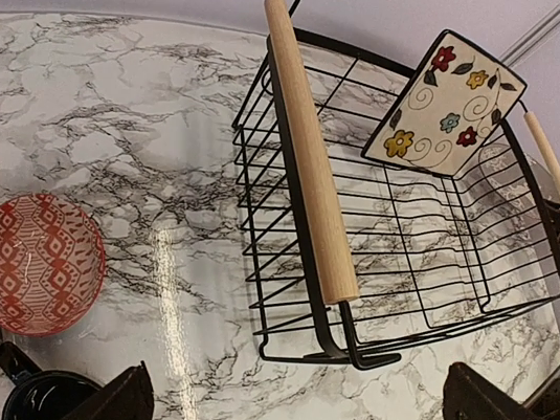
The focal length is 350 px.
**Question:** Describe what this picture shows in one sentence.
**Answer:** A black wire dish rack with wooden handles holds a square flowered plate on a marbled surface, with a red patterned bowl and a black mug to its left.

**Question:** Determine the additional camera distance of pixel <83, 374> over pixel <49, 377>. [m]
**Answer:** about 0.076 m

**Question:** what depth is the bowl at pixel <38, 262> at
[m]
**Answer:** about 0.268 m

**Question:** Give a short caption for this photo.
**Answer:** Dish rack on a marbled counter

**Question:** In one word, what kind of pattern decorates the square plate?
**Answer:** Floral

